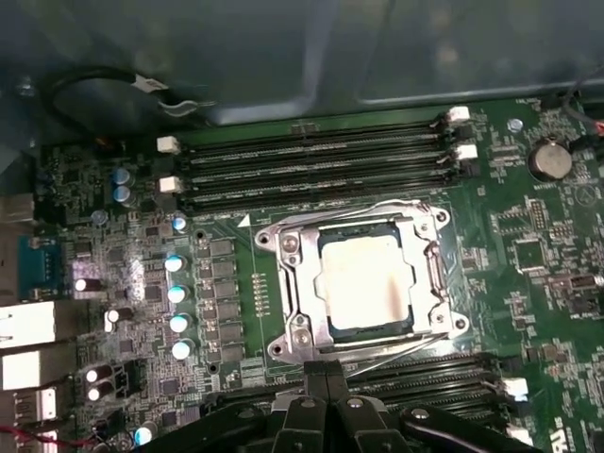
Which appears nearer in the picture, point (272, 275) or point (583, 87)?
point (272, 275)

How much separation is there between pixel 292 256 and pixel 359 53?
3.82 inches

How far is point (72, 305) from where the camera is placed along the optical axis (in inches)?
6.71

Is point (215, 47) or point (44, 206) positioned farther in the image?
point (44, 206)

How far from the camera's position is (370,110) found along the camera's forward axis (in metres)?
0.20

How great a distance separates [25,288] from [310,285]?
13.3cm

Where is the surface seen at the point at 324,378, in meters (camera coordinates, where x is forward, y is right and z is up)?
(0.137, 0.009, -0.054)

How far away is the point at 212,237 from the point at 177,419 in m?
0.09

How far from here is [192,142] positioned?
19.7 cm

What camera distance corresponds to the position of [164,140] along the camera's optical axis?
0.18 m

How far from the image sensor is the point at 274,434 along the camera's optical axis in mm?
103

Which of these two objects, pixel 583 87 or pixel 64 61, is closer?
pixel 64 61

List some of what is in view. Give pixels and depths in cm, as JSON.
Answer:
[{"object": "motherboard", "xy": [528, 256], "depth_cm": 19.8}, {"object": "cpu", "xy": [366, 279], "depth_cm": 18.4}]

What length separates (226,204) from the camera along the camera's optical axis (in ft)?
0.63

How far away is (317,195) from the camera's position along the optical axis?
0.637 ft

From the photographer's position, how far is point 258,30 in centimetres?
13.5

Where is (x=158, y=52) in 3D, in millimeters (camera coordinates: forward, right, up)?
(140, -54, 67)

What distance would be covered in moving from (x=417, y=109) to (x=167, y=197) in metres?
0.14
